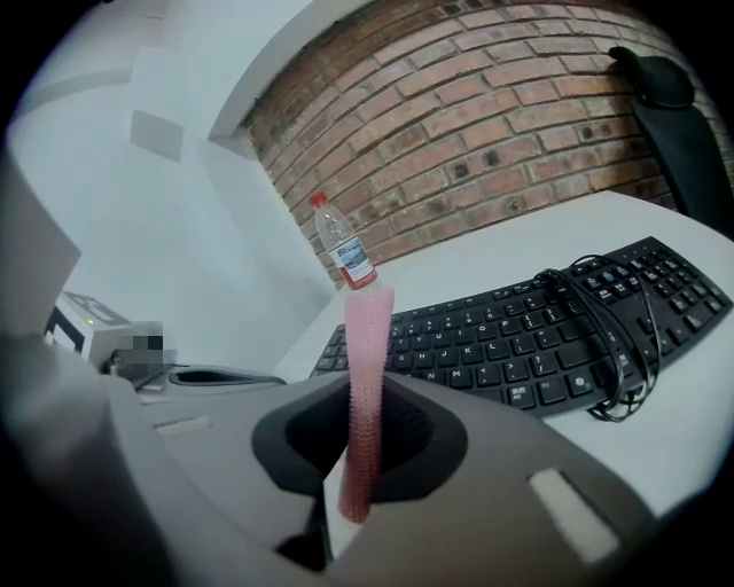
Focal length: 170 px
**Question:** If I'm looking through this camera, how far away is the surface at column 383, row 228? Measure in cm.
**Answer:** 47.3

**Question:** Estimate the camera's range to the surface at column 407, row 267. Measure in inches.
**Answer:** 15.9

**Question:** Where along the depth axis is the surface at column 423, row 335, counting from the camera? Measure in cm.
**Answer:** 16.0

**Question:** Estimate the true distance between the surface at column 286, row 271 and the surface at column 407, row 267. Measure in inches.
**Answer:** 14.5

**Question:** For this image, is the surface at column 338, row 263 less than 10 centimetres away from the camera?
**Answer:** no

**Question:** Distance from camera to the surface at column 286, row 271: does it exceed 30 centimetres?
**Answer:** yes

